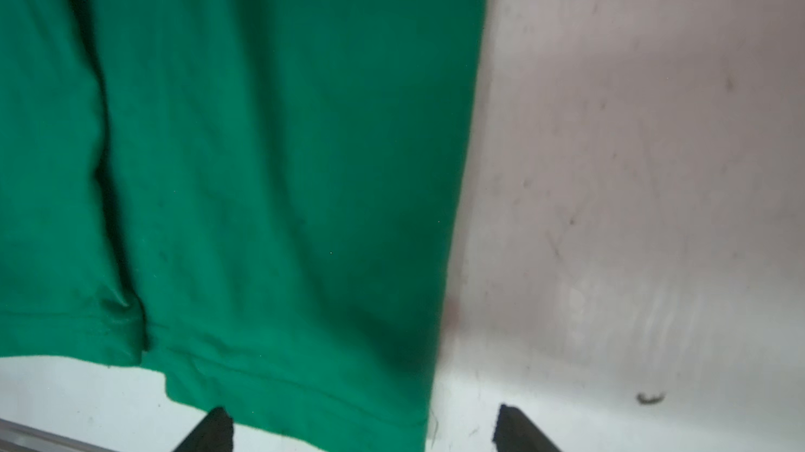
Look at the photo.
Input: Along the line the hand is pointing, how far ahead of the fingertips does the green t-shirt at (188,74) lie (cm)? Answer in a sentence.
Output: The green t-shirt at (188,74) lies ahead of the gripper tips, along the gripper axis, by 6.5 cm.
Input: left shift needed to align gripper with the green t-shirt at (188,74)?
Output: yes
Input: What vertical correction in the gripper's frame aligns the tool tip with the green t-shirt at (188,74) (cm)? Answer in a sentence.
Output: The up/down move of the end effector in its own frame that lines it up with the green t-shirt at (188,74) is 7.3 cm up.
